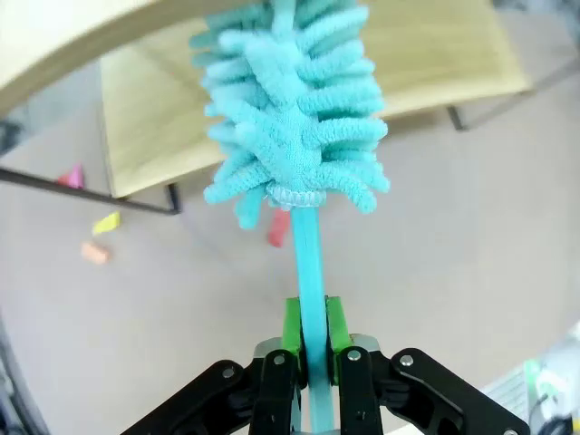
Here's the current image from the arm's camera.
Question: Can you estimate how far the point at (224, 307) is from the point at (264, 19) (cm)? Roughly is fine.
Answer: ~36 centimetres

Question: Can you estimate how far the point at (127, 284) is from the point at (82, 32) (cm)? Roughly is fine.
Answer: ~39 centimetres

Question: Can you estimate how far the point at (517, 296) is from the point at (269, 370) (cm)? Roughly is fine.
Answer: ~48 centimetres

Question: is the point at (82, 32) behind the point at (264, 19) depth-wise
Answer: No

